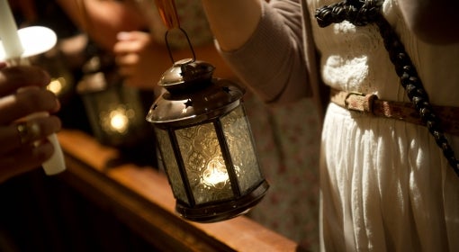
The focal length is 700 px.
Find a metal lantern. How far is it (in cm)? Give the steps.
Location: (206, 143)
Edges: (183, 60), (226, 219)
Size in the image = √((226 - 183)² + (219 - 60)²) = 165 px
Real size ≈ 20.0 cm
Depth = focal length × real size / size in the image = 700 × 20.0 / 165 = 84.8 cm
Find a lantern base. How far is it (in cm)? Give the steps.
Location: (223, 207)
Edges: (181, 216), (265, 193)
Size in the image = √((265 - 181)² + (216 - 193)²) = 87 px
Real size ≈ 10.7 cm
Depth = focal length × real size / size in the image = 700 × 10.7 / 87 = 86.1 cm
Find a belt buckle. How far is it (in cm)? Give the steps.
Location: (359, 102)
Edges: (344, 101), (372, 103)
Size in the image = √((372 - 344)² + (103 - 101)²) = 28 px
Real size ≈ 3.5 cm
Depth = focal length × real size / size in the image = 700 × 3.5 / 28 = 87.5 cm
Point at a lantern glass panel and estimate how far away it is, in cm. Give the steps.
Location: (241, 148)
Edges: (233, 110), (251, 188)
Size in the image = √((251 - 233)² + (188 - 110)²) = 80 px
Real size ≈ 10.0 cm
Depth = focal length × real size / size in the image = 700 × 10.0 / 80 = 87.5 cm
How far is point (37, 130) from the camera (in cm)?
92.7
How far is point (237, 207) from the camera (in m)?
0.842
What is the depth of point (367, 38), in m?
0.841
